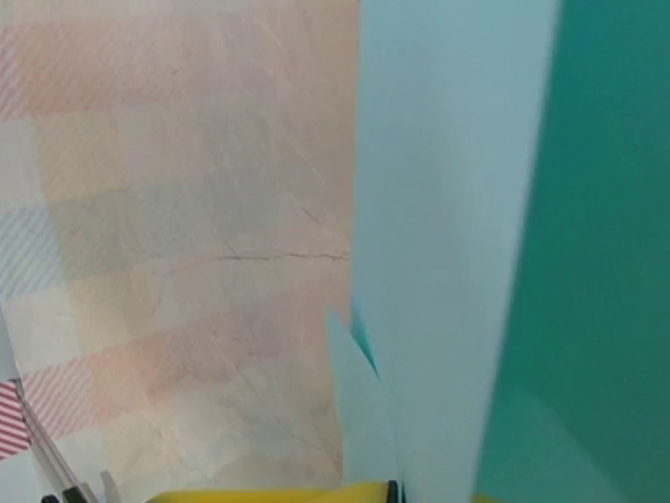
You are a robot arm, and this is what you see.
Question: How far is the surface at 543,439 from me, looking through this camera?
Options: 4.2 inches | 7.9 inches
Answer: 4.2 inches

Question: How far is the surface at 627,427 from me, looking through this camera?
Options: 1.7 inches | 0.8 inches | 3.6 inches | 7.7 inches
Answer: 3.6 inches

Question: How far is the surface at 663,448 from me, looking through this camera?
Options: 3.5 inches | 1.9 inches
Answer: 3.5 inches

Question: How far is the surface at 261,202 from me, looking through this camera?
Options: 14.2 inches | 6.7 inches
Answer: 6.7 inches

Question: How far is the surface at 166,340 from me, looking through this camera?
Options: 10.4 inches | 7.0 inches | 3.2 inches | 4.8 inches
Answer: 10.4 inches

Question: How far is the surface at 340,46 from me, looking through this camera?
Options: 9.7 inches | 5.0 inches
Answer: 5.0 inches

